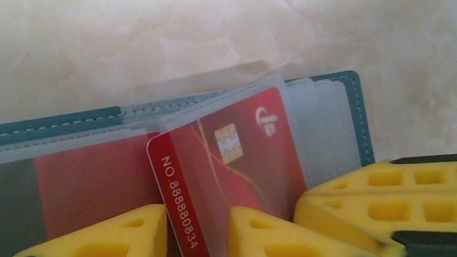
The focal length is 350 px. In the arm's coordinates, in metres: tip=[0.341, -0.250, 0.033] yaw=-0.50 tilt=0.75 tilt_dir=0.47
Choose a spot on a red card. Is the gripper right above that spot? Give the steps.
Red card: pixel (182, 208)
Where the gripper would land: (190, 220)
Error right in the image ≈ -0.002 m
Error up in the image ≈ 0.004 m
Image right, in the arm's axes = (cos(yaw), sin(yaw)) = (cos(-0.50), sin(-0.50)) = (0.878, -0.479)
Image up, in the arm's axes = (-sin(yaw), cos(yaw)) = (0.479, 0.878)
Move = error right × image right + error up × image up = -0.002 × (0.878, -0.479) + 0.004 × (0.479, 0.878) = (0.000, 0.004) m
Goal = tip + move = (0.341, -0.250) + (0.000, 0.004) = (0.341, -0.246) m
Distance to move = √(0.000² + 0.004²) = 0.004 m
Lined up (within 0.02 m)? 0.004 < 0.02, so yes
